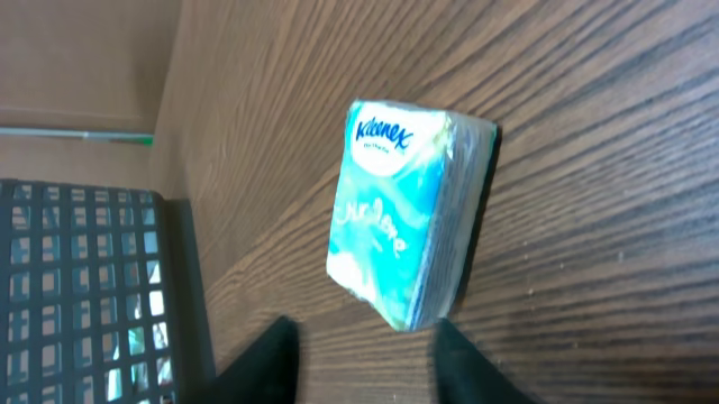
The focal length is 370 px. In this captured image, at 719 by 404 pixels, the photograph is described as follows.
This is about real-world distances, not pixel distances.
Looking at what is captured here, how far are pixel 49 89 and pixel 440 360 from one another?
0.81m

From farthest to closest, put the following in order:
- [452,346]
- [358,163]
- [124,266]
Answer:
[124,266] → [358,163] → [452,346]

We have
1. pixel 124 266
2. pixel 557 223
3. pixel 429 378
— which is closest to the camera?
pixel 557 223

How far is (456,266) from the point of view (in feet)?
0.41

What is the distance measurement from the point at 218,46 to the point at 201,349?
33.9 cm

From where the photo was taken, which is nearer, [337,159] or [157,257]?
[337,159]

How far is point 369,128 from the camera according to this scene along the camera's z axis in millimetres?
123

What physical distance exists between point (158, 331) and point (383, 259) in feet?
1.28

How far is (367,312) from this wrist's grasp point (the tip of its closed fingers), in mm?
89

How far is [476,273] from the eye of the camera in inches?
5.07

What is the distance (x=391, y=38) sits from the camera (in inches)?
6.24

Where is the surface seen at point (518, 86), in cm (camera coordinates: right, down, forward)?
(4.9, -3.6, 11.3)

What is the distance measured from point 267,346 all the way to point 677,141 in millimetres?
101

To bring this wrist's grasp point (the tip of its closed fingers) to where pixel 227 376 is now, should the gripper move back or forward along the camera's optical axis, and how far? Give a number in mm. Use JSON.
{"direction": "back", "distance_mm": 34}

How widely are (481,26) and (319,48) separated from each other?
10.9cm

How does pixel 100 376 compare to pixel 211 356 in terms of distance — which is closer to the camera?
pixel 100 376

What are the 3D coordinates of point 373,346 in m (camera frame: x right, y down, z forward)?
(0.006, 0.071, 0.179)

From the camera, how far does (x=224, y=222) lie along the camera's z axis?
1.215ft

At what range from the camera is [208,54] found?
39.1 cm

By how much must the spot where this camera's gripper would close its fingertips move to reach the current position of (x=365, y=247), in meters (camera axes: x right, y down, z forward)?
(0.003, -0.018, 0.031)

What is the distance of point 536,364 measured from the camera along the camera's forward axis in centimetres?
11.3

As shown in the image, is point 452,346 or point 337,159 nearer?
point 452,346

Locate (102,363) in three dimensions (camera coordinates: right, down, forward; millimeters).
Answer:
(-261, 162, 365)

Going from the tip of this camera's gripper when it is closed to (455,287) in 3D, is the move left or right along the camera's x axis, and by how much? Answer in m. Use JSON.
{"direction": "right", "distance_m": 0.035}

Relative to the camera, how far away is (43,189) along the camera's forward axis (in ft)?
1.32

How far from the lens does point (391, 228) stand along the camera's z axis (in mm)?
117

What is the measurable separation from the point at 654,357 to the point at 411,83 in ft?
0.39
